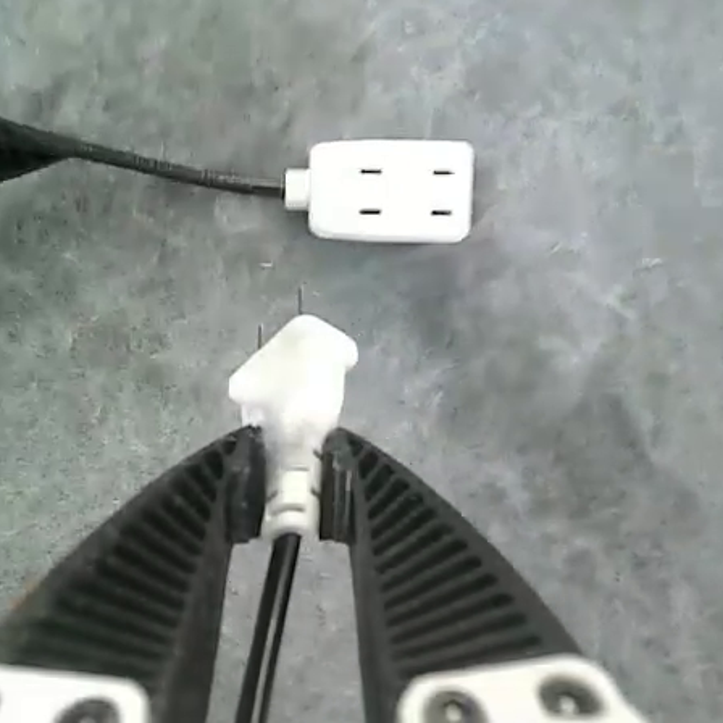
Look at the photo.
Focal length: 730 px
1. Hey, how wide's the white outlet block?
1.2 in
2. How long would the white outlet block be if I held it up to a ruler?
2.3 in
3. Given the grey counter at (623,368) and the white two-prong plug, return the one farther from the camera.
The grey counter
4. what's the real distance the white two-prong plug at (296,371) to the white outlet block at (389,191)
4.2 in
